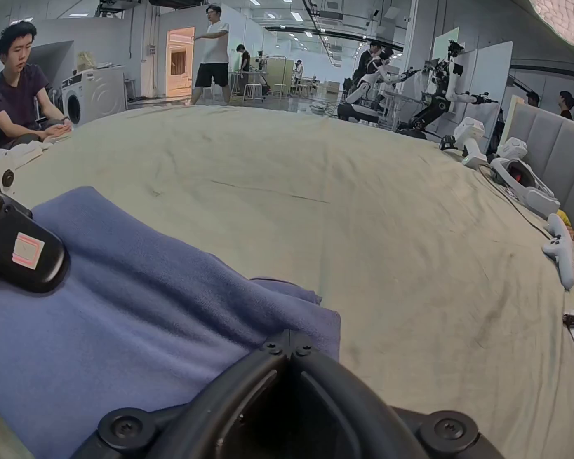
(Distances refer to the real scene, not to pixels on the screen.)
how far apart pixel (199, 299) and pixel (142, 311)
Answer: Best guess: 0.038 m.
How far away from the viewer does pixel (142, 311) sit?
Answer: The camera is 0.118 m from pixel (142, 311).
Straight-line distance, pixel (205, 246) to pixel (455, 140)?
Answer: My estimate is 0.969 m.
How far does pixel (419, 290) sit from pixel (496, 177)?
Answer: Roughly 0.730 m.
